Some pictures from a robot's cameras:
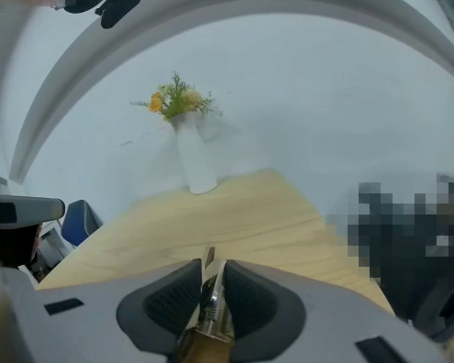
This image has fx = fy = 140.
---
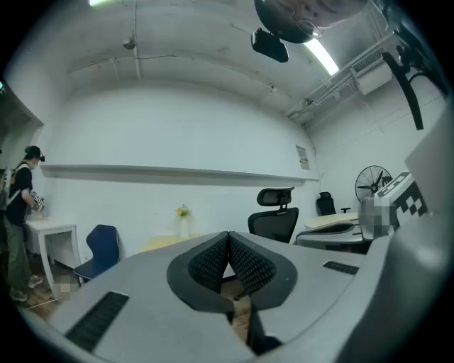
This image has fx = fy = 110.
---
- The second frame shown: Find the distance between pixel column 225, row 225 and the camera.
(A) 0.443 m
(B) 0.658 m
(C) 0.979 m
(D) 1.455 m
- (D) 1.455 m
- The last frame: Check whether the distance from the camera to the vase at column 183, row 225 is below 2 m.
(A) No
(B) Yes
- (B) Yes
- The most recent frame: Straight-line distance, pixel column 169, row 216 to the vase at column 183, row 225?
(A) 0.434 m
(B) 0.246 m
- (B) 0.246 m
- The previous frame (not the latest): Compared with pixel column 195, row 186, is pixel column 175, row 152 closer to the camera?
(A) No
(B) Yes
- (A) No
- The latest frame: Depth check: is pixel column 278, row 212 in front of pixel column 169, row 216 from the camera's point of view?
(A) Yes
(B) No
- (A) Yes
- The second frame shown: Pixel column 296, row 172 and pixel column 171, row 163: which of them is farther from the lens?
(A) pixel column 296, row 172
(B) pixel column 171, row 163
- (A) pixel column 296, row 172
